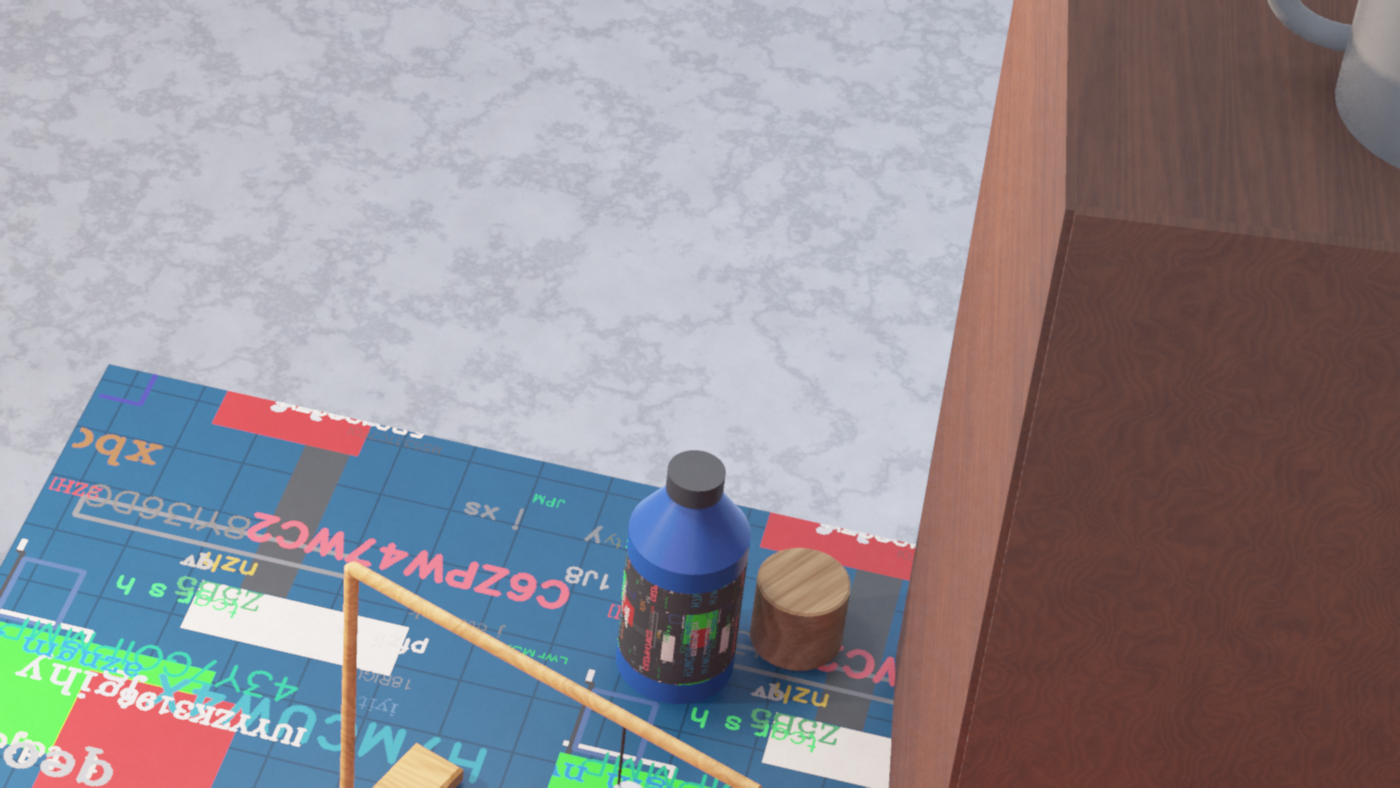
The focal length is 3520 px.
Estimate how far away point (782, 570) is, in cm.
188.2
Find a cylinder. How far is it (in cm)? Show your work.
Pixel: (799, 609)
Endpoints: (790, 669), (809, 549)
Size in pixels = √((809 − 790)² + (669 − 549)²) = 121 px
True size ≈ 6.5 cm
Distance from the camera = focal length × true size ÷ size in pixels = 3520 × 6.5 ÷ 121 = 189.1 cm
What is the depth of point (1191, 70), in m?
1.291
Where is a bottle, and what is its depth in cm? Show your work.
Pixel: (683, 584)
Endpoints: (624, 570), (744, 583)
Size in pixels = √((744 − 624)² + (583 − 570)²) = 121 px
True size ≈ 6.2 cm
Distance from the camera = focal length × true size ÷ size in pixels = 3520 × 6.2 ÷ 121 = 180.4 cm
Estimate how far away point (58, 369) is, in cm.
327.4
